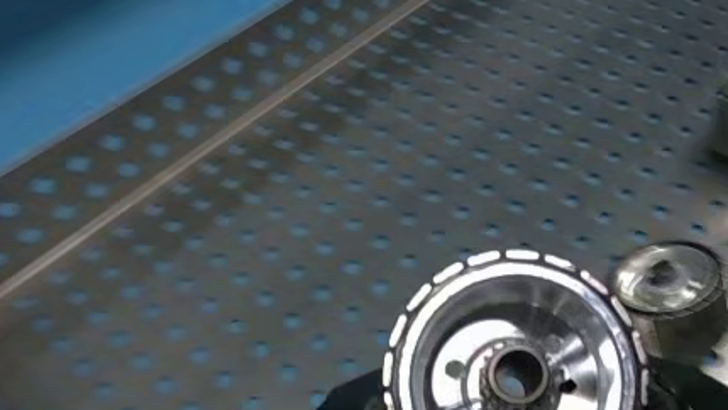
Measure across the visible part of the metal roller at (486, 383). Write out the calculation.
Actual size: about 3.6 cm
Endpoints: (385, 383), (647, 383)
Size in the image = 647 - 385 = 262 px
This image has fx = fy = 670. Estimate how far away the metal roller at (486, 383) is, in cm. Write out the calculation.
Depth = focal length * actual size / size in the image = 670 * 3.6 / 262 = 9.2 cm
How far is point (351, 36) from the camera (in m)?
0.347
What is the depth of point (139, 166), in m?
0.306
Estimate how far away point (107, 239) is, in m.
0.285
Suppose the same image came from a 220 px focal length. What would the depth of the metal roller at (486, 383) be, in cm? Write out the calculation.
Depth = focal length * actual size / size in the image = 220 * 3.6 / 262 = 3.0 cm
